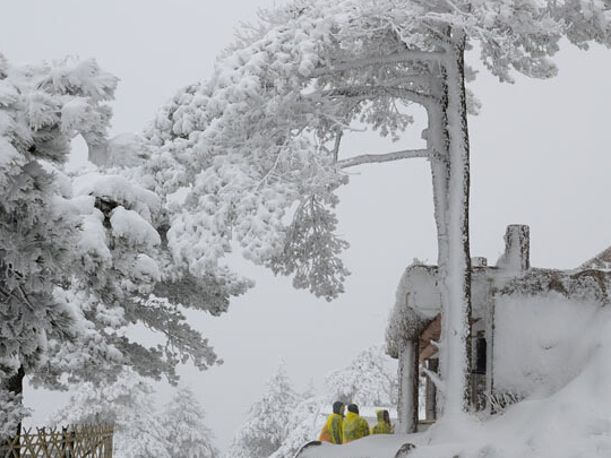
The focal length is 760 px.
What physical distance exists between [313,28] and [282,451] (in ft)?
60.7

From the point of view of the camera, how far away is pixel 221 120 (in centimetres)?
1010

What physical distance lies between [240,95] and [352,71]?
107 inches

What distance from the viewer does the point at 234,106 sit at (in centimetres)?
989

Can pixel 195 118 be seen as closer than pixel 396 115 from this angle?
Yes

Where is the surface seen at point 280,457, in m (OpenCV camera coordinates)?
(-0.84, 7.58, 25.16)

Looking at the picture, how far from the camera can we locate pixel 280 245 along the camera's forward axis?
9.43 meters

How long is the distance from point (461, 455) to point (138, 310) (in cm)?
723

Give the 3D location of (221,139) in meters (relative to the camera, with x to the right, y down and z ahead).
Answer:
(-1.17, -1.24, 10.49)

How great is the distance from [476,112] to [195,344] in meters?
6.76

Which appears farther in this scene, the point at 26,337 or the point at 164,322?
the point at 164,322

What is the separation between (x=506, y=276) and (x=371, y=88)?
356 centimetres

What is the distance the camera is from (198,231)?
31.9 feet

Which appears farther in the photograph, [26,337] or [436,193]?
[436,193]

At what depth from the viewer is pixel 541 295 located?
37.1ft

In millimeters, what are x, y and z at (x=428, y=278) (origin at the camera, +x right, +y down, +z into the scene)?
(1996, 808, 12302)

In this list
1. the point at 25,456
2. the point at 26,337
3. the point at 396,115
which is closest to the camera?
the point at 26,337

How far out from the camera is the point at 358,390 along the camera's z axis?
35.9m

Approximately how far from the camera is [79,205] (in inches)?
225

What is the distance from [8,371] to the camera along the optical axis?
8.04 metres

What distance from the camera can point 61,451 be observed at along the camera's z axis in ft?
37.0

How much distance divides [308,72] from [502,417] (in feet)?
16.5

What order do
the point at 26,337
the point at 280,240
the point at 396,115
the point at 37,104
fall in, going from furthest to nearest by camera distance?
the point at 396,115, the point at 280,240, the point at 26,337, the point at 37,104
